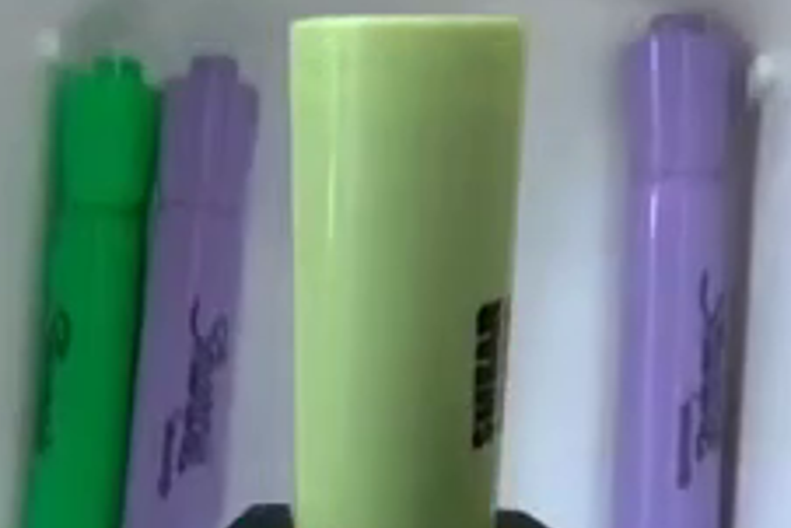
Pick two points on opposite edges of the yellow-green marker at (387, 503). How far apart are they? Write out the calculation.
Actual size ≈ 1.5 cm
Edge pixels: (292, 503), (491, 503)
Size in pixels = 491 - 292 = 199 px
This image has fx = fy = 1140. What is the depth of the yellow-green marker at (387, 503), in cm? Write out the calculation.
Distance from the camera = focal length × actual size / size in pixels = 1140 × 1.5 / 199 = 8.6 cm
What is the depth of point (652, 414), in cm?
18.0
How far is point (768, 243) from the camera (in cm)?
18.1
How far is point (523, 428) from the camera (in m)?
0.199
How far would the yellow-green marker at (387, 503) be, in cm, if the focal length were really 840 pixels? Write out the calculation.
Distance from the camera = focal length × actual size / size in pixels = 840 × 1.5 / 199 = 6.3 cm
